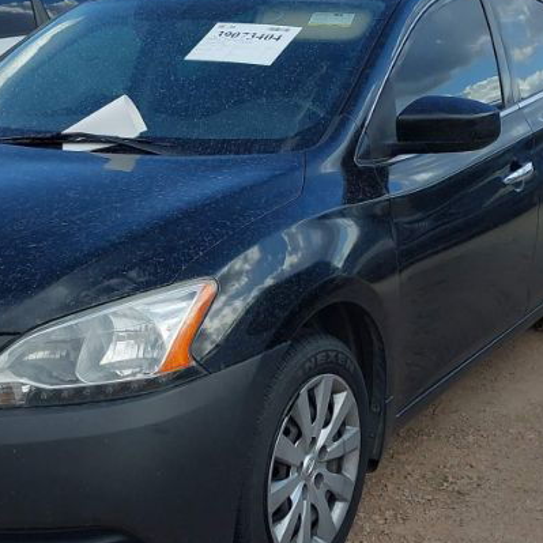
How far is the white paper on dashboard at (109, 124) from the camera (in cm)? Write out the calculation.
Edges: (65, 146), (136, 105)
Physical size ≈ 25.8 cm
Size in pixels = sqrt((136 - 65)^2 + (146 - 105)^2) = 82 px
Focal length ≈ 1180 px
Depth = focal length * physical size / size in pixels = 1180 * 25.8 / 82 = 371.3 cm
